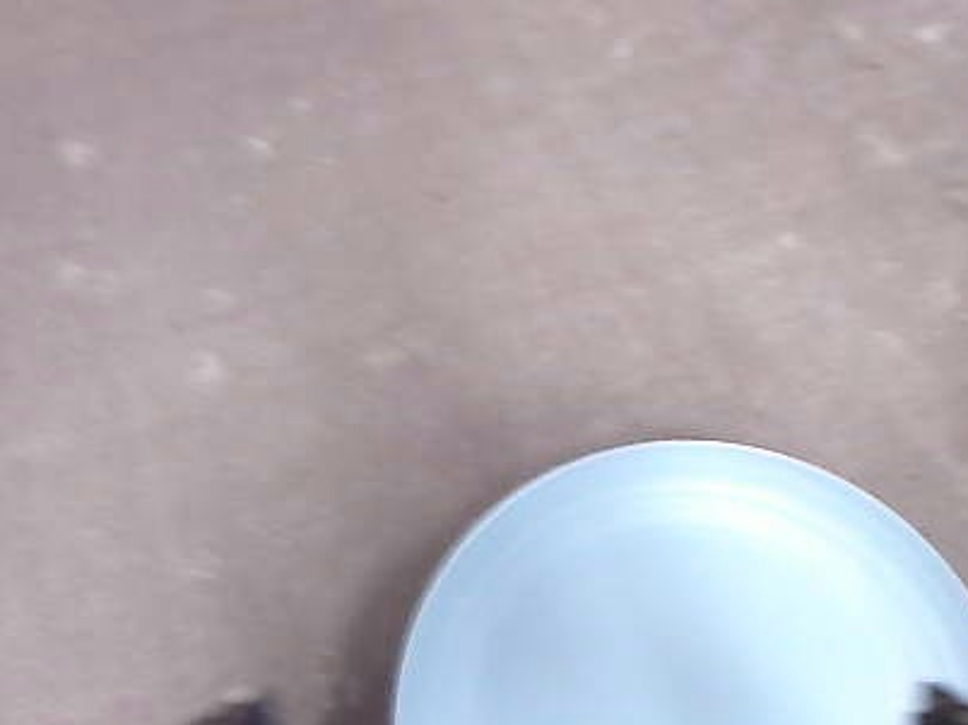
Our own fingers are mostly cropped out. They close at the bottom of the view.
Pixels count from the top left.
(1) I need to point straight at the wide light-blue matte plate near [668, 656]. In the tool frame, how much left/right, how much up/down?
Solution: 1.0 inches right / 4.5 inches down
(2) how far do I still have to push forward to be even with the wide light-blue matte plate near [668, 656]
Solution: approximately 9.0 inches
